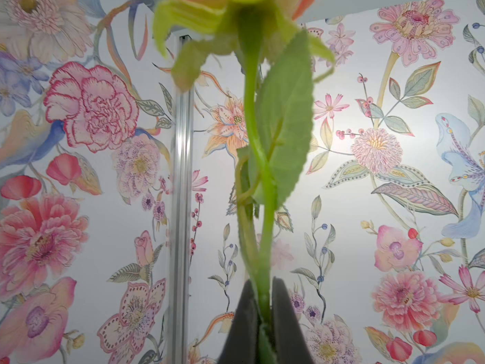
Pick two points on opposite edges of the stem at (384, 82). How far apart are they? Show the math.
Real size ≈ 11.7 cm
Endpoints: (377, 104), (395, 53)
Size in pixels = √((395 - 377)² + (104 - 53)²) = 54 px
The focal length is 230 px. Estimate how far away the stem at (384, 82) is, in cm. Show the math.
Distance = focal length · real size / size in pixels = 230 · 11.7 / 54 = 49.8 cm
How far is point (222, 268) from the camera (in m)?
0.570
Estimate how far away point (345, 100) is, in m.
0.536
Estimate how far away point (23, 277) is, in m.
0.306
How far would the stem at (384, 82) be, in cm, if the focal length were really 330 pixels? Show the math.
Distance = focal length · real size / size in pixels = 330 · 11.7 / 54 = 71.5 cm
